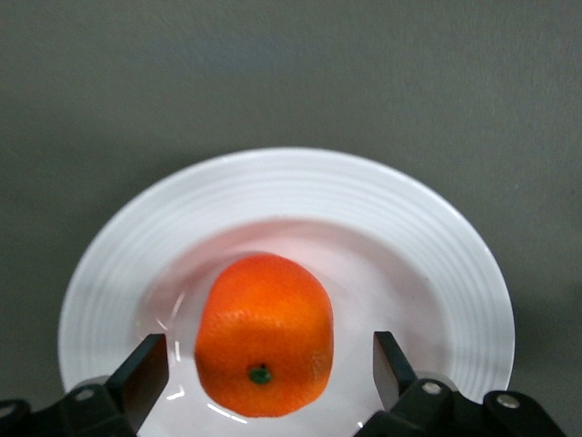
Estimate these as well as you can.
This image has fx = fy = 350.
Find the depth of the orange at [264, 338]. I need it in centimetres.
about 13.2 cm

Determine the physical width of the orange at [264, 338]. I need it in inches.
about 2.2 in

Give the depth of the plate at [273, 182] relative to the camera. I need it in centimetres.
about 15.3 cm

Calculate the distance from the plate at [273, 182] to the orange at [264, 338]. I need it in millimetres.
about 64 mm

